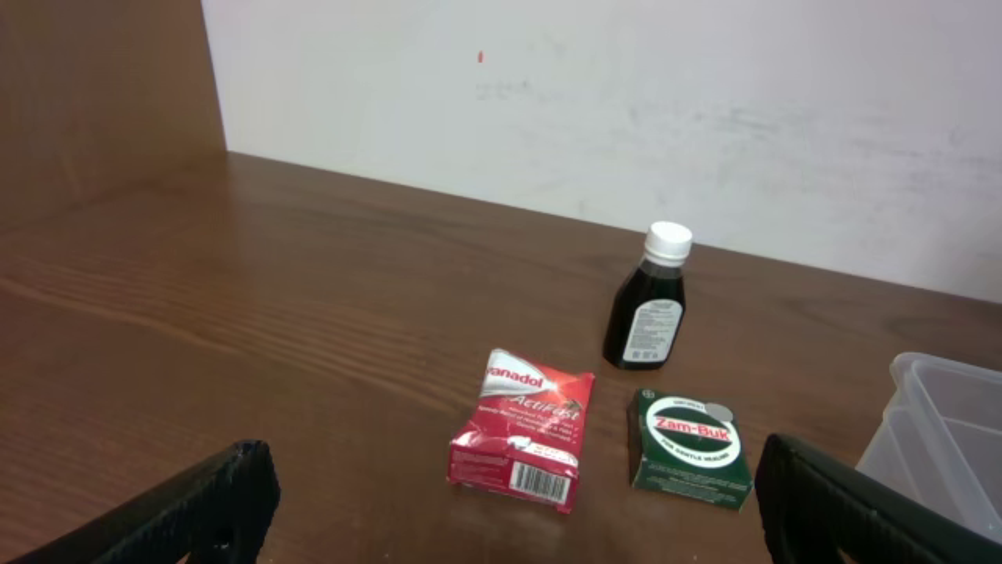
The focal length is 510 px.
To grasp the red Panadol packet at <517, 445>, what opening width is needed?
[A] 6.0 cm [B] 3.0 cm [C] 24.6 cm [D] 12.2 cm
Answer: [A]
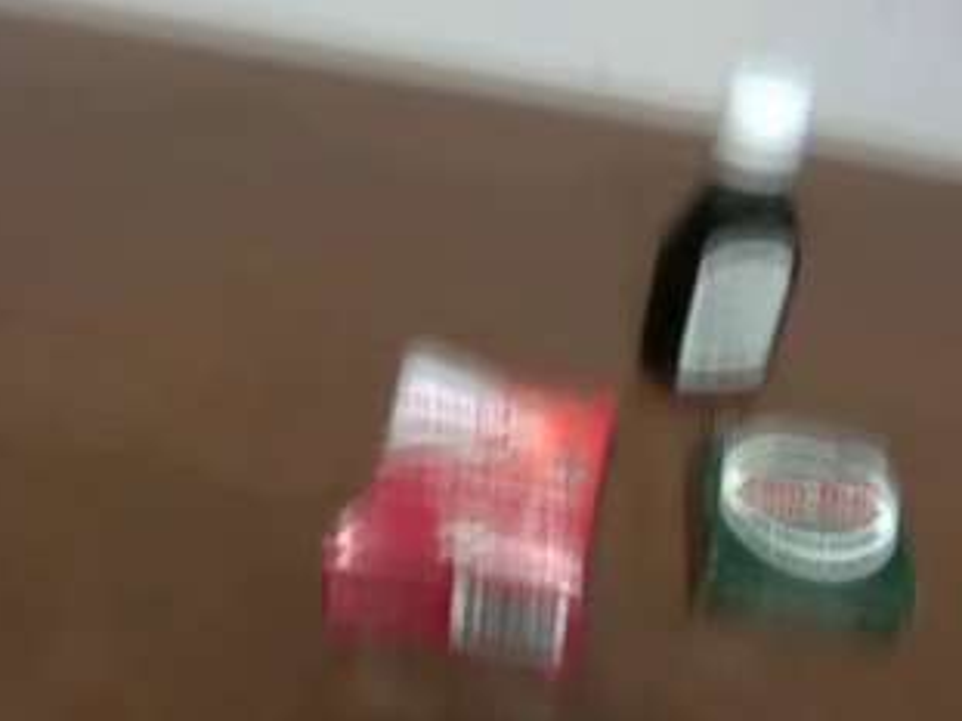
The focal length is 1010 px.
To grasp the red packet at <456, 555>, what opening width is needed?
[A] 6.1 cm [B] 12.5 cm [C] 8.8 cm
Answer: [A]
